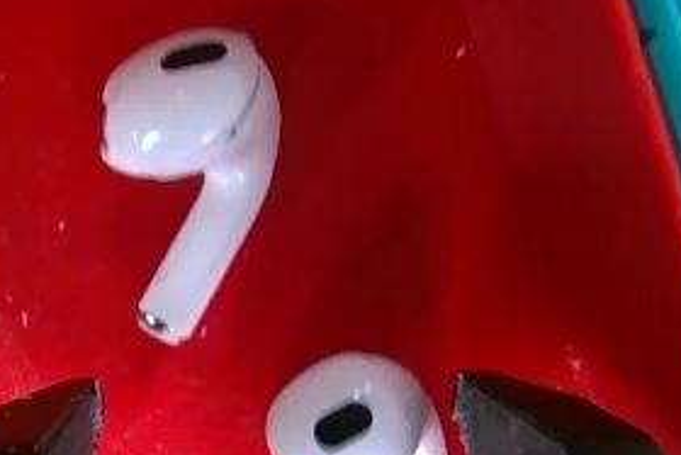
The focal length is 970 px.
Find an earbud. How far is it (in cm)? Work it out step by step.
Pixel: (193, 98)
Endpoints: (190, 32), (190, 334)
Size in pixels = 334 − 32 = 302 px
Actual size ≈ 3.3 cm
Depth = focal length × actual size / size in pixels = 970 × 3.3 / 302 = 10.6 cm
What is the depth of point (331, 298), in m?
0.115
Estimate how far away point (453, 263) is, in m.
0.114
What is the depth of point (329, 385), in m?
0.104
